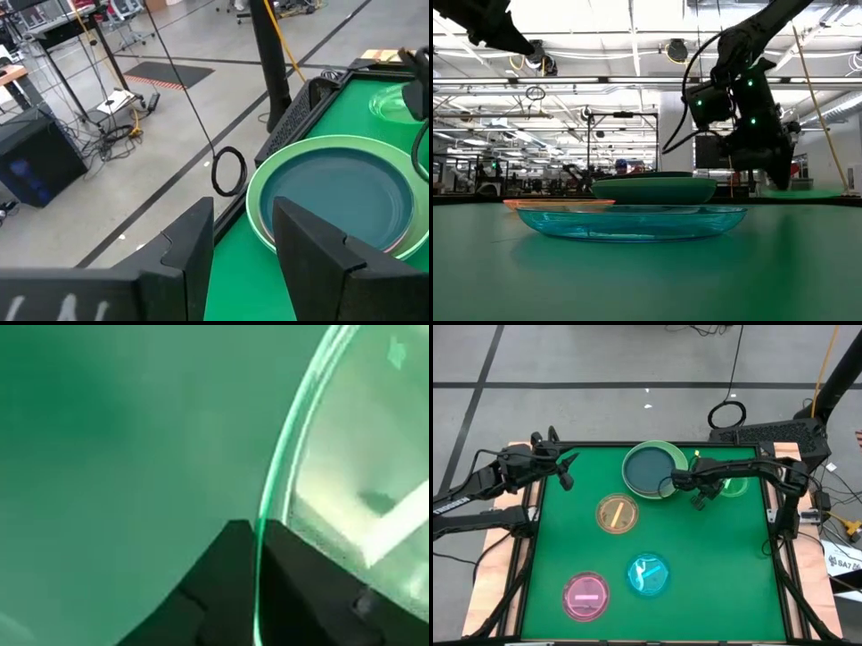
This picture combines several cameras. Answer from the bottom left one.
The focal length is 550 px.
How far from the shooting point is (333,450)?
15.6 cm

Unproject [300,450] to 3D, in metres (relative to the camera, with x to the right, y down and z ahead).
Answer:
(0.024, -0.010, 0.153)

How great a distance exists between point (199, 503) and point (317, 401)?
4.3 centimetres

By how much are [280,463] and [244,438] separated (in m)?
0.015

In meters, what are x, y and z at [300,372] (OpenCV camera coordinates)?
(0.024, -0.031, 0.151)

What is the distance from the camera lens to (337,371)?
0.149 meters

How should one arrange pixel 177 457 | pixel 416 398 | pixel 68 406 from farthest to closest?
1. pixel 416 398
2. pixel 177 457
3. pixel 68 406

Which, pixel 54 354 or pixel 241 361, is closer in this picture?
pixel 54 354

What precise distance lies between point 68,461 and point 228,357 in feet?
0.155

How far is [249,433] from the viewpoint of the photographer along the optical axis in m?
0.151

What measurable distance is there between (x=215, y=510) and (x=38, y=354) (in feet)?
0.222

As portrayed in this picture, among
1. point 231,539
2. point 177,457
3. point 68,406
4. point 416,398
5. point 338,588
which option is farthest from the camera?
point 416,398

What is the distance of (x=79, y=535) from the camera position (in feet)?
0.455

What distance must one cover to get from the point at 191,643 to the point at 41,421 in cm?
7.6

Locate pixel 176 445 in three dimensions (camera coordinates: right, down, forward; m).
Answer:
(-0.010, -0.011, 0.141)

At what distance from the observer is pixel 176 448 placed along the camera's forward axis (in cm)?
14.2

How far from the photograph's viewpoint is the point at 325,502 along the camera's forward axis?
6.29 inches

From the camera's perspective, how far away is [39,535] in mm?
133

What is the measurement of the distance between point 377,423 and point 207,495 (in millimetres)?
54

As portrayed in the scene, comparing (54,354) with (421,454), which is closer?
(54,354)

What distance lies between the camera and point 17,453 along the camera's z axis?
12.2 cm

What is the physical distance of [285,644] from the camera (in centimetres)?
8.4

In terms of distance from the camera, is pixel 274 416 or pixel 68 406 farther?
pixel 274 416
